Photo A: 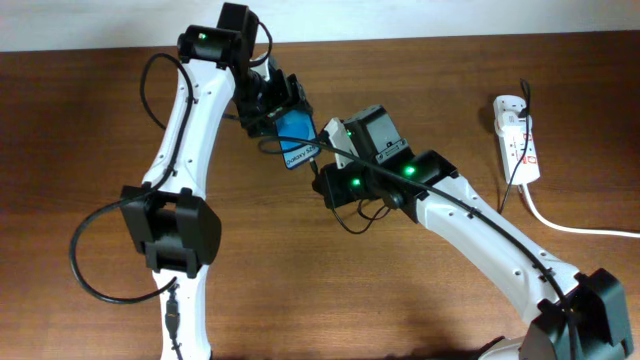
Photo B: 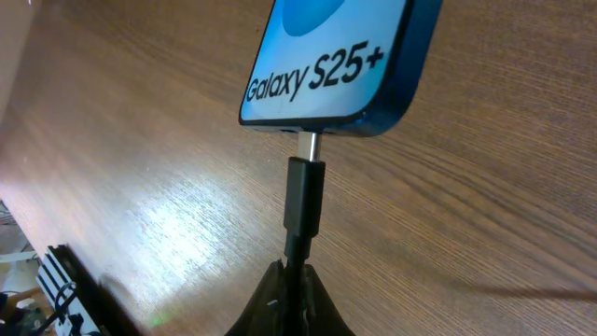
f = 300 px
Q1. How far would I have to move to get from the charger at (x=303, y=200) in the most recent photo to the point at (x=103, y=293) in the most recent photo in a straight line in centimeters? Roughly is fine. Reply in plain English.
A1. approx 45 cm

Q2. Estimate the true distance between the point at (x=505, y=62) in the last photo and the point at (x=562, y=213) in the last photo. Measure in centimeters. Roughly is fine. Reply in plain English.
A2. approx 11 cm

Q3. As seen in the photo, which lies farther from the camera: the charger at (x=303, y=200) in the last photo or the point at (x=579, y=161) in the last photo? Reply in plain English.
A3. That's the point at (x=579, y=161) in the last photo.

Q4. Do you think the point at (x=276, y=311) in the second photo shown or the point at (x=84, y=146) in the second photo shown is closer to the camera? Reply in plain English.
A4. Pretty sure it's the point at (x=276, y=311) in the second photo shown.

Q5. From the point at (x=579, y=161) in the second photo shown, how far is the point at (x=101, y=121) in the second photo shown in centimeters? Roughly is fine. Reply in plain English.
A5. ~54 cm

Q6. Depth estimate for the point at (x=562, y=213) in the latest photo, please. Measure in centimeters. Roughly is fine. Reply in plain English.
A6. Estimated at 19 cm.

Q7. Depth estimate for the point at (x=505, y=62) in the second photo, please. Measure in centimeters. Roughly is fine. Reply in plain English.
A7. It's 22 cm away.

